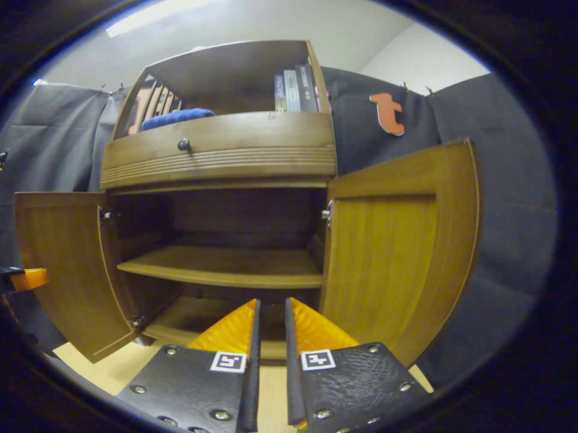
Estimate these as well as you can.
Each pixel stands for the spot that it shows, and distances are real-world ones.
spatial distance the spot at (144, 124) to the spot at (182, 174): 0.23 m
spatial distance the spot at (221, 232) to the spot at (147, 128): 0.45 m
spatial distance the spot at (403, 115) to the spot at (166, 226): 1.26 m
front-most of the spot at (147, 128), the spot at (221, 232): the spot at (147, 128)
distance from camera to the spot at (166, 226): 0.60 m
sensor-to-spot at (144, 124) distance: 0.32 m
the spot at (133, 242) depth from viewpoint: 0.41 m
